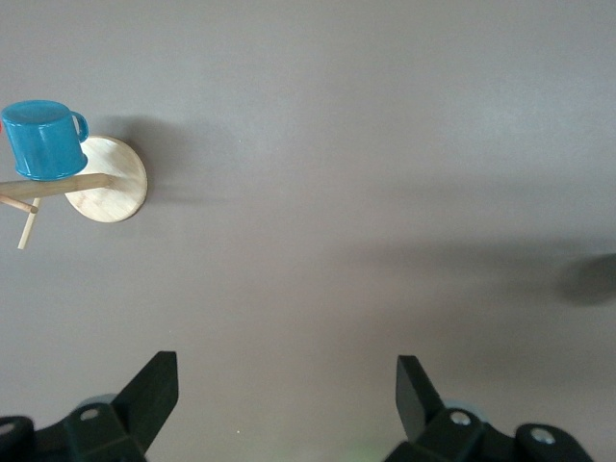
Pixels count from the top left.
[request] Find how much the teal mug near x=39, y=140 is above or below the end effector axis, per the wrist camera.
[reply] Up 0.146 m.
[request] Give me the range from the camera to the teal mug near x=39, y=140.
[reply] 0.411 m.
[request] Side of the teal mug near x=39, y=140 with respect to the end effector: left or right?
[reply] Left.
